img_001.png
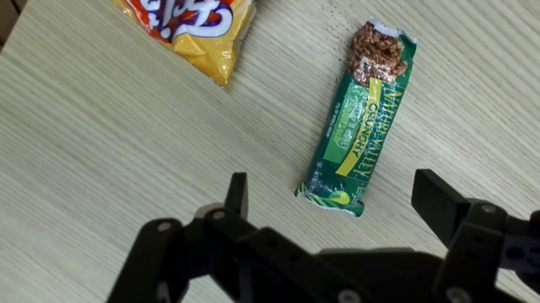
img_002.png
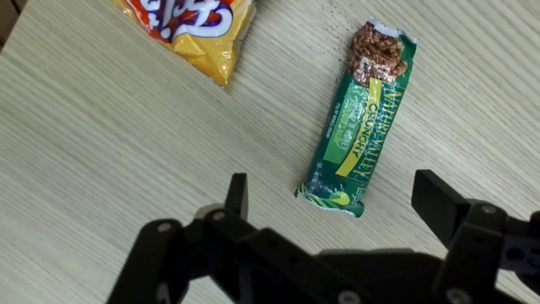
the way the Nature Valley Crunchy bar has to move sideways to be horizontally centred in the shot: left.
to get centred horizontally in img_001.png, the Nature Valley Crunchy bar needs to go left.
